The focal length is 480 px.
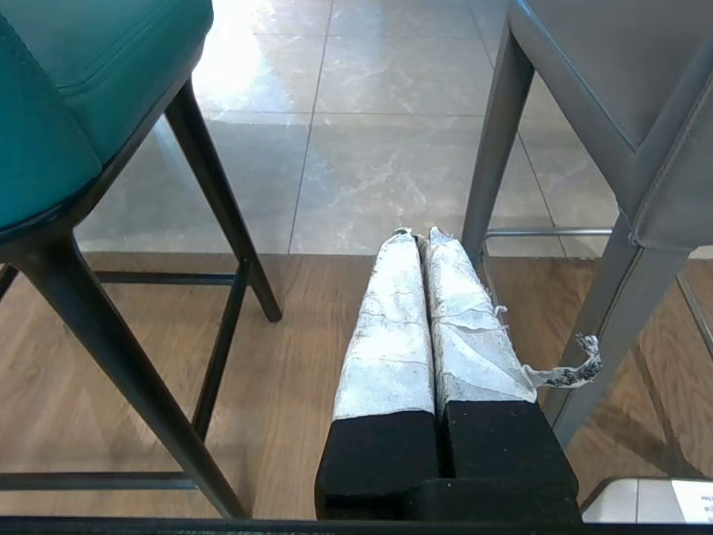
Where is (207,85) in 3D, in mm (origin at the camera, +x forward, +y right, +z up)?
(1603, -486, 594)

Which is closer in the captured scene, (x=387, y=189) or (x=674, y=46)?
(x=674, y=46)

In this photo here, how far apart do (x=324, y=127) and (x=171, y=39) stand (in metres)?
1.014

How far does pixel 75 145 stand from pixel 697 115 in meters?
0.361

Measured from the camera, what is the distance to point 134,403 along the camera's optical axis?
47.7 cm

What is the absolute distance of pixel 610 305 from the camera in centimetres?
35.2

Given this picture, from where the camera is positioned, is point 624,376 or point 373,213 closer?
point 624,376

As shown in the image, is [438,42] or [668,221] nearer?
[668,221]

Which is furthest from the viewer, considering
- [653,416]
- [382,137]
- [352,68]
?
[352,68]

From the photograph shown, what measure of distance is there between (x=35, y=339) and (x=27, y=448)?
0.223 meters

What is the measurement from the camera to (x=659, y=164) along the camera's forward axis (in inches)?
11.04

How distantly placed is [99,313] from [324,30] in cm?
179.4

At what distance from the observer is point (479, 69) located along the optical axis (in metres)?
1.668

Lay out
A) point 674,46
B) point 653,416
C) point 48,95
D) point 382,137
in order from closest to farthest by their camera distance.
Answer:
point 48,95
point 674,46
point 653,416
point 382,137

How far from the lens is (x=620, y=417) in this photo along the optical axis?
0.788 m

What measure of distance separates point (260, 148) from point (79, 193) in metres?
1.056

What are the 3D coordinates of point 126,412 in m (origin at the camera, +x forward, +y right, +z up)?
(0.815, -0.384, -0.242)

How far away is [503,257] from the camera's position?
1.053 meters

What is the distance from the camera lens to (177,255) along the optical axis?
1.057 meters

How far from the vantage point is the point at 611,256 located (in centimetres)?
35.0

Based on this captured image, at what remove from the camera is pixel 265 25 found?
1.953 meters

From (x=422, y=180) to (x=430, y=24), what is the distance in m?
1.040

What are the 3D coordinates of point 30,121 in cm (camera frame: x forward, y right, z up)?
(27.5, -18.2, 8.1)
